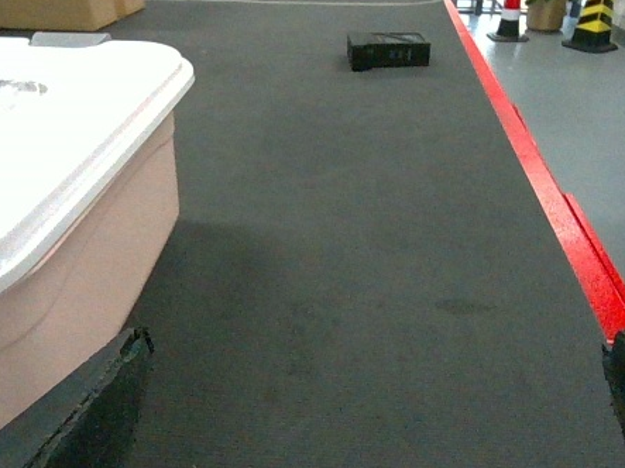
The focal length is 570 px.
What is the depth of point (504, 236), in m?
0.524
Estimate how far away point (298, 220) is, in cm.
54.8
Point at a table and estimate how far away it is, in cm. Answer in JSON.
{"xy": [357, 233], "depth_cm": 52.8}
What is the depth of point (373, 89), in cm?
88.0
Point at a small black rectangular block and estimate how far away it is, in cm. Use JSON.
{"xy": [388, 51], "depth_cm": 95.9}
